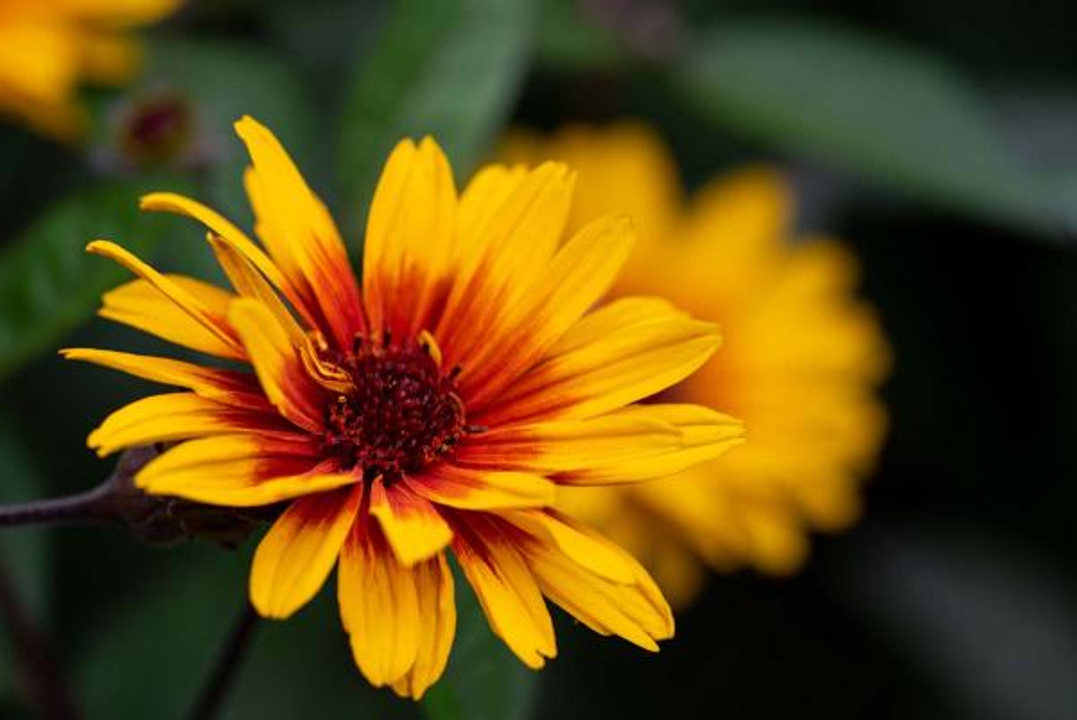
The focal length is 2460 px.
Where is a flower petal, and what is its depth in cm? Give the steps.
Location: (607, 444)
Edge pixels: (456, 458), (744, 433)
Size in pixels = sqrt((744 - 456)^2 + (458 - 433)^2) = 289 px
Actual size: about 2.8 cm
Distance from the camera = focal length * actual size / size in pixels = 2460 * 2.8 / 289 = 23.8 cm
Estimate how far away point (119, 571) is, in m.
0.365
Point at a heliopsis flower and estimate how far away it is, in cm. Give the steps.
Location: (417, 404)
Edge pixels: (94, 248), (708, 458)
Size in pixels = sqrt((708 - 94)^2 + (458 - 248)^2) = 649 px
Actual size: about 6.6 cm
Distance from the camera = focal length * actual size / size in pixels = 2460 * 6.6 / 649 = 25.0 cm
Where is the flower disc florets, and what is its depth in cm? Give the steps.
Location: (394, 410)
Edge pixels: (363, 474), (424, 343)
Size in pixels = sqrt((424 - 363)^2 + (474 - 343)^2) = 145 px
Actual size: about 1.5 cm
Distance from the camera = focal length * actual size / size in pixels = 2460 * 1.5 / 145 = 25.4 cm
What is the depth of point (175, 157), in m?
0.322
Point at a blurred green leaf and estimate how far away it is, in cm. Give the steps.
Location: (860, 114)
Edge pixels: (691, 42), (1040, 185)
Size in pixels = sqrt((1040 - 691)^2 + (185 - 42)^2) = 377 px
Actual size: about 6.0 cm
Distance from the camera = focal length * actual size / size in pixels = 2460 * 6.0 / 377 = 39.2 cm
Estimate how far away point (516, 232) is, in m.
0.256
